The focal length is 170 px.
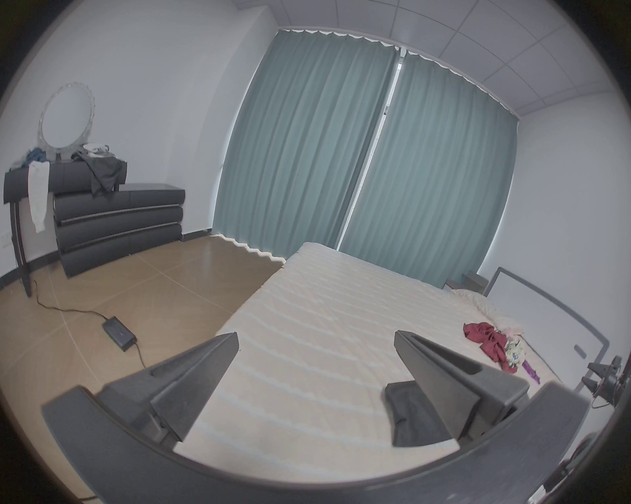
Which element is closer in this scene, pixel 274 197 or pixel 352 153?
pixel 352 153

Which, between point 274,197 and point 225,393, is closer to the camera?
point 225,393

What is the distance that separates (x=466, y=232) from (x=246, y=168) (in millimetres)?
2619

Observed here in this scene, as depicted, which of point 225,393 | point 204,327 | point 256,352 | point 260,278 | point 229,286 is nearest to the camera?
point 225,393

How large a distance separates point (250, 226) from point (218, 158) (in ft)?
2.897

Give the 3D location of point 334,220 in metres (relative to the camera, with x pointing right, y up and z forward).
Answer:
(0.211, 0.329, 1.766)

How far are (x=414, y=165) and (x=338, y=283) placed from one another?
1.487 meters

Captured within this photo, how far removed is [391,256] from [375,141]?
3.967 feet

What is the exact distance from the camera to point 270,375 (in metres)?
0.323

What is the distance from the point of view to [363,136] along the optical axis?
4.824 feet

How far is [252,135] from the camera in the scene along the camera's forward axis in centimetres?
161.2

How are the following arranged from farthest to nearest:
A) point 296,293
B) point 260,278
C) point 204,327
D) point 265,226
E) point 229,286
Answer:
1. point 265,226
2. point 260,278
3. point 229,286
4. point 204,327
5. point 296,293

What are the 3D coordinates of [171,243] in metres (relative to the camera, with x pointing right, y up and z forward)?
(-1.501, 0.091, 1.472)

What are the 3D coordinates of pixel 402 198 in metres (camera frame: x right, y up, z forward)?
(0.898, 0.544, 1.579)

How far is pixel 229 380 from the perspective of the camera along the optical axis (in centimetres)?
27.7

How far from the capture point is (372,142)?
57.14 inches

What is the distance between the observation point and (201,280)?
1175 millimetres

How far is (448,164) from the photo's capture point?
1384 millimetres

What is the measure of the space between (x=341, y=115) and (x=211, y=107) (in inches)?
51.03

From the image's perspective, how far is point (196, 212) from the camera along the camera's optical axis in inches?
64.95

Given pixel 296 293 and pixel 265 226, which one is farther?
pixel 265 226

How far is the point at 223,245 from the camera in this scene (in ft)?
6.200

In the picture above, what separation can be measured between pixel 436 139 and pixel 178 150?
2.670m
